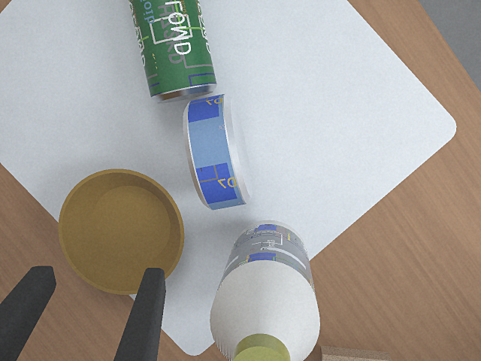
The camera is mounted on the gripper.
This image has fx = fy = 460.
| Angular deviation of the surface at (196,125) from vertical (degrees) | 57 |
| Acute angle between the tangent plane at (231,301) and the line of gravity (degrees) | 29 |
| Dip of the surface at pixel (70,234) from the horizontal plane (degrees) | 62 |
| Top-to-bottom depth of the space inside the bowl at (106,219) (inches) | 1 |
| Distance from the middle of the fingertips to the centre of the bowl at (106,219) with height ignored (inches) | 4 |
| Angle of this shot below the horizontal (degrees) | 80 |
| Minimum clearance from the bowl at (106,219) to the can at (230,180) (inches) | 1 |
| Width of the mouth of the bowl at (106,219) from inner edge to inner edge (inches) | 4 |
